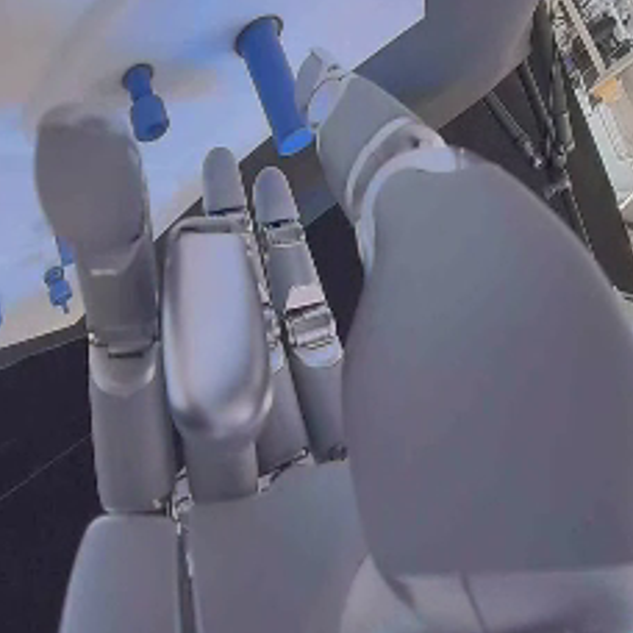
What's the camera's distance to the spot at pixel (401, 79)? Roughly is fine. Tell me briefly. Answer: 287 millimetres or so.
How far does the spot at pixel (81, 426) lie from the point of view of this shot? Roughly is fine. Tell me briefly. Answer: Roughly 787 millimetres from the viewpoint.
Next, the distance between the spot at pixel (62, 287) and the spot at pixel (612, 212). Roughly is fine. Tell me briefly. Answer: Straight line: 1574 millimetres.
I'd like to know the distance between the spot at pixel (587, 73) and the spot at pixel (401, 79). Roughly is fine. Tell me briefly. Answer: About 3432 millimetres, straight-line.
how far the spot at pixel (81, 426) from the spot at pixel (440, 37)
Roughly is fine. Tell me briefly. Answer: Close to 921 millimetres.
how much deeper in the frame is the spot at pixel (620, 98) than the spot at pixel (612, 212)
Roughly is fine. Tell me briefly. Answer: My estimate is 1155 millimetres.
Nearer to camera: the spot at pixel (440, 37), or the spot at pixel (587, 73)? Tell me briefly. Answer: That's the spot at pixel (440, 37).
Please verify whether the lens is less than 400 millimetres from the spot at pixel (62, 287). (Y/N) Answer: Y
